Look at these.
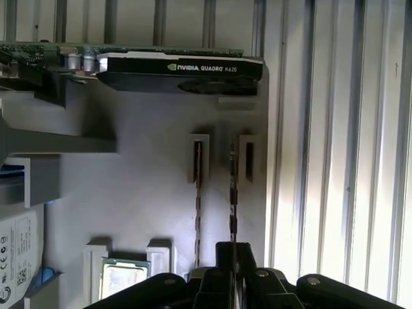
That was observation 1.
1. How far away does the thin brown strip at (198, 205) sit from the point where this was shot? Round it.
Close to 9 in.
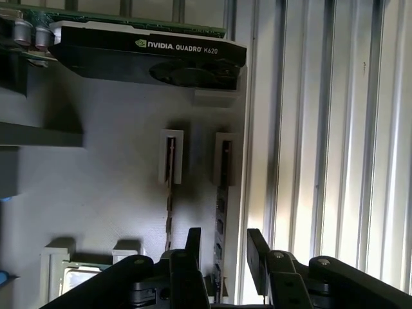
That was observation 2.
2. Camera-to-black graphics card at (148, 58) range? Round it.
5 in.
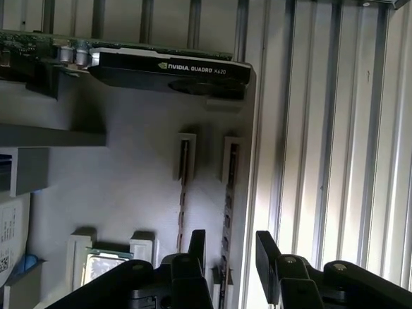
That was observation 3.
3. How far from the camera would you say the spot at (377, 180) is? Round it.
9 in, roughly.
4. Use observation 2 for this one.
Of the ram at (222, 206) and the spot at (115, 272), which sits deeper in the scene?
The ram at (222, 206), by depth.
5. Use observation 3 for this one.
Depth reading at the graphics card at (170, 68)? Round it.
Looks like 6 in.
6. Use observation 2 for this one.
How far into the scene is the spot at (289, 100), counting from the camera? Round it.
Estimated at 8 in.
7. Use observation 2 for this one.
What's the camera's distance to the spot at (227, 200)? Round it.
Somewhere near 7 in.
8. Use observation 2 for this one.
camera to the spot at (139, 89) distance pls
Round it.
7 in, roughly.
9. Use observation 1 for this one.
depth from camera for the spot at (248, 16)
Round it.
I'd estimate 9 in.
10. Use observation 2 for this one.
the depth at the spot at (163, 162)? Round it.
I'd say 7 in.
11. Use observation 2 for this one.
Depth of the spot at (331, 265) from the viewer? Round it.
The camera is 4 in from the spot at (331, 265).
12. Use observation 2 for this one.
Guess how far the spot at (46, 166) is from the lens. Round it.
Roughly 7 in.
